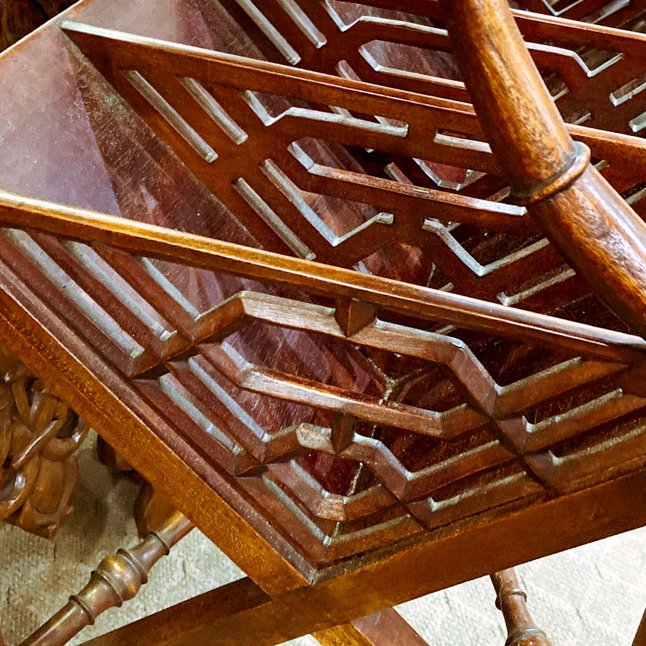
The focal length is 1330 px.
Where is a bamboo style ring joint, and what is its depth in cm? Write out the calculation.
Location: (555, 181)
Edge pixels: (516, 204), (588, 155)
Apparent size = sqrt((588 - 516)**2 + (204 - 155)**2) = 87 px
Real size ~ 3.7 cm
Depth = focal length * real size / apparent size = 1330 * 3.7 / 87 = 56.6 cm
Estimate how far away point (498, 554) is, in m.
0.652
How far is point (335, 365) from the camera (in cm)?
87.2
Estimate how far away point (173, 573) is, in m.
1.068
